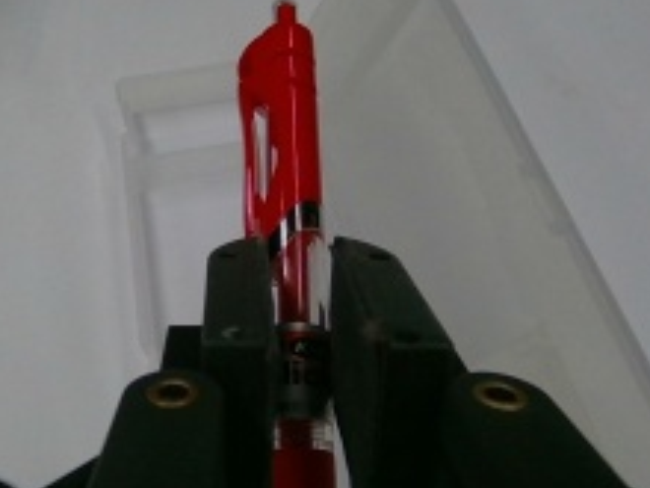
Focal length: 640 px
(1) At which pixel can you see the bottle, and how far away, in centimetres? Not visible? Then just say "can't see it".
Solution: can't see it
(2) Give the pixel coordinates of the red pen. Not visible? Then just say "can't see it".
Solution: x=282, y=110
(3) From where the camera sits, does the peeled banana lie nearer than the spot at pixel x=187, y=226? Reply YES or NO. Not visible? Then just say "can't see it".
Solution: can't see it
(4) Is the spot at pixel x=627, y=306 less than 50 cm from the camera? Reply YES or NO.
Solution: YES
